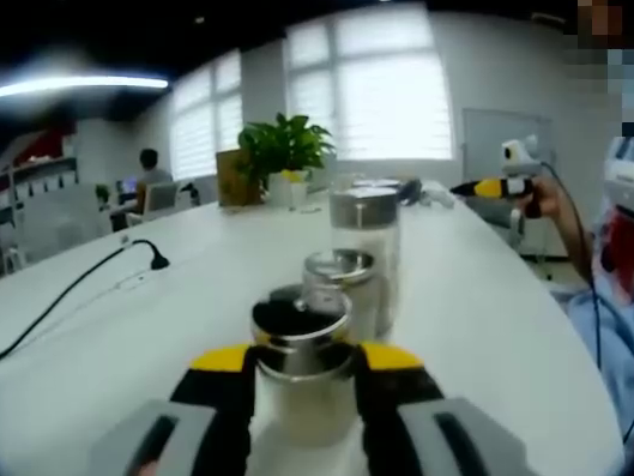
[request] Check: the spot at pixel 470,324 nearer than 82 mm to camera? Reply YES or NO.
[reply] NO
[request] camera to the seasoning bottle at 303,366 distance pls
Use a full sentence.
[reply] The camera's distance to the seasoning bottle at 303,366 comes out to 85 mm.
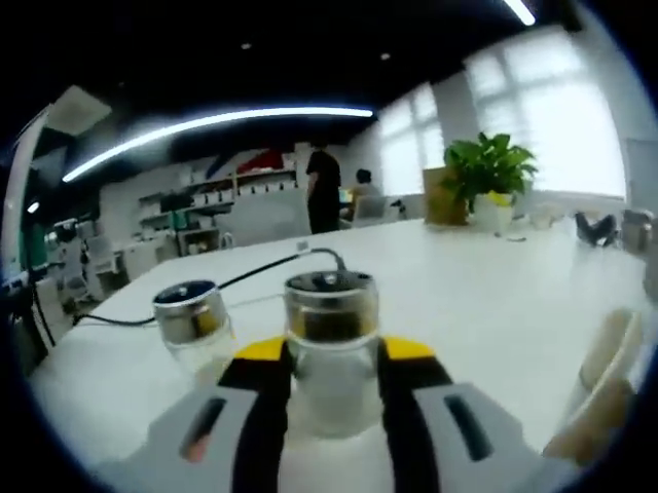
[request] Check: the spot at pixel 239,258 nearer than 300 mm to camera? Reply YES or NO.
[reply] NO
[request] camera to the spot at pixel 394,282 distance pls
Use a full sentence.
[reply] The camera's distance to the spot at pixel 394,282 comes out to 314 mm.
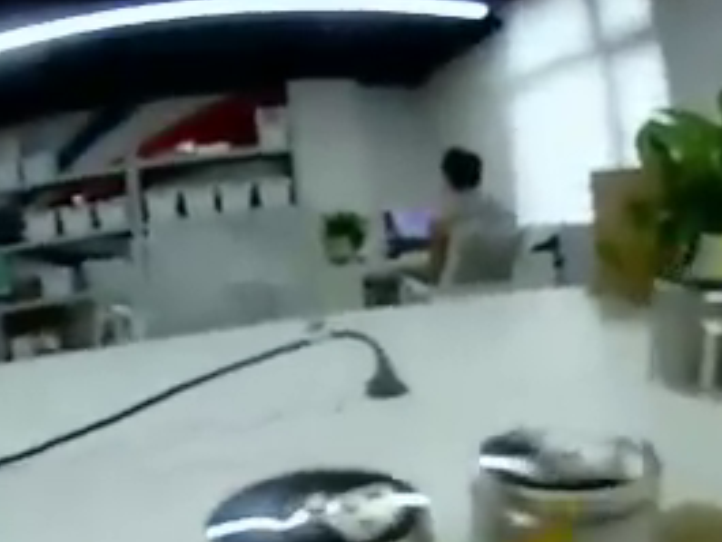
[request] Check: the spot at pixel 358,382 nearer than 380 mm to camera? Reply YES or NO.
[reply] NO
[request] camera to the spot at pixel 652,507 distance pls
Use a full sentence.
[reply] The camera's distance to the spot at pixel 652,507 comes out to 103 mm.
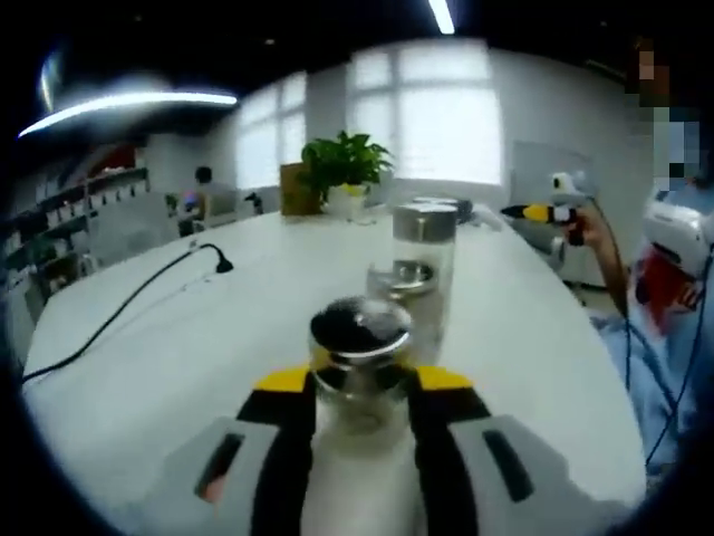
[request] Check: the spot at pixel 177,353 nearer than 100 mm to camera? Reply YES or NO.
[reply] NO
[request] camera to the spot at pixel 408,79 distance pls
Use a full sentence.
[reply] The camera's distance to the spot at pixel 408,79 comes out to 1930 mm.
